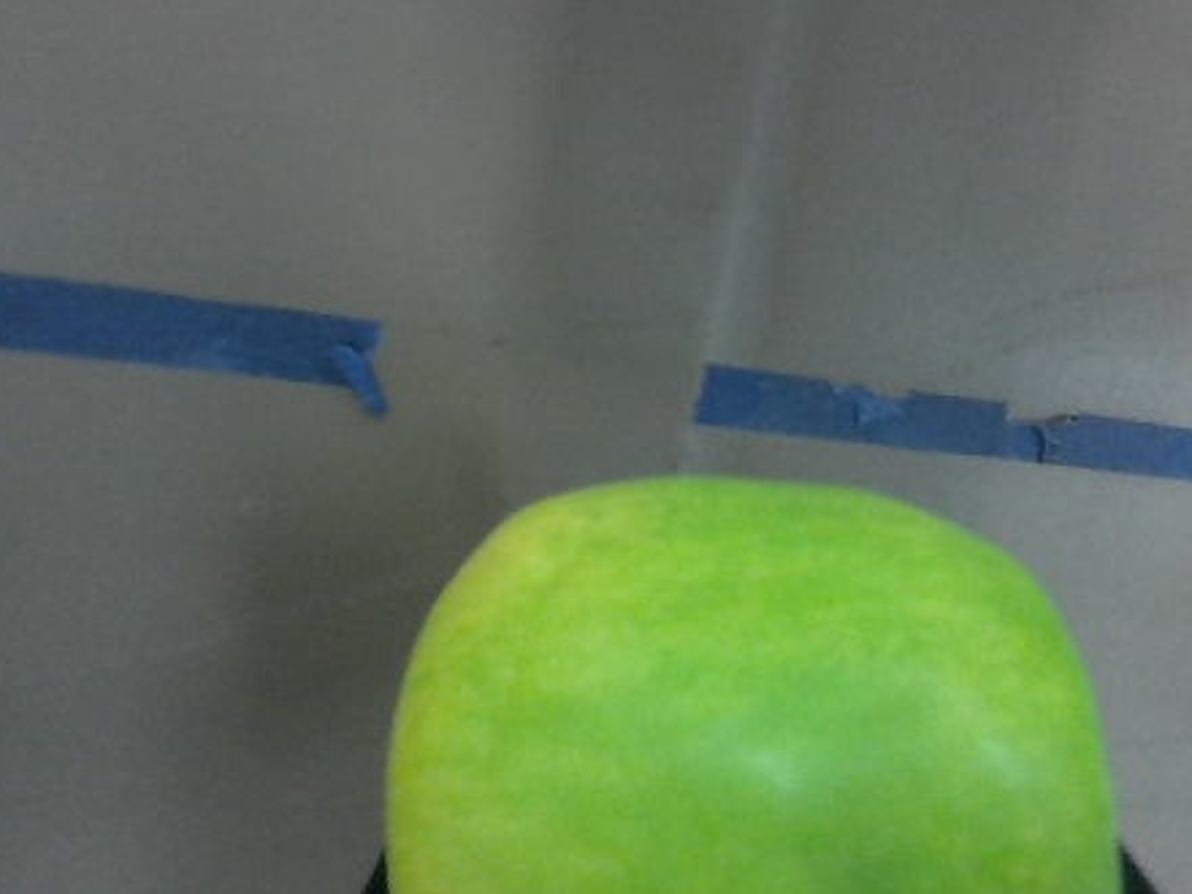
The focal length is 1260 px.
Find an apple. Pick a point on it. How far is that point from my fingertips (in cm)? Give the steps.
Where the fingertips would meet: pixel (738, 859), depth ≈ 16.0 cm
Apple: pixel (751, 776), depth ≈ 12.7 cm
Forward = object depth − fingertip depth = 12.7 − 16.0 = -3.3 cm
Right of the fingertips ≈ -0.1 cm
Down from the fingertips ≈ -2.0 cm
Distance = √(forward² + right² + down²) = √((-3.3)² + (-0.1)² + (-2.0)²) = 3.9 cm
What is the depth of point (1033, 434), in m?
0.223
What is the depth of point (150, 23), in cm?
16.0
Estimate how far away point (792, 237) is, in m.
0.198
